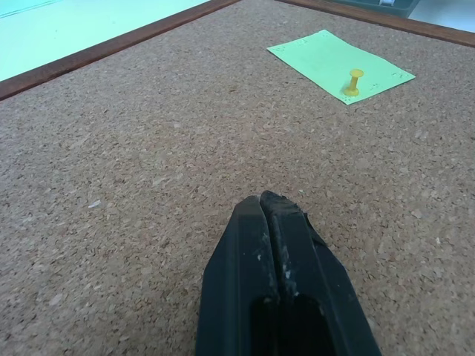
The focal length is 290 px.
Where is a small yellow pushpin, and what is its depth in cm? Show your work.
Pixel: (352, 90)
Edge pixels: (350, 96), (357, 69)
Span in pixels = √((357 - 350)² + (96 - 69)²) = 28 px
Actual span ≈ 1.5 cm
Depth = focal length · actual span / span in pixels = 290 · 1.5 / 28 = 15.5 cm
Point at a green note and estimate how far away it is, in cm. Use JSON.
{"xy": [320, 55], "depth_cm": 18.0}
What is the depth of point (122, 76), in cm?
17.2
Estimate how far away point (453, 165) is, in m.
0.117
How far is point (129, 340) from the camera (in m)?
0.079
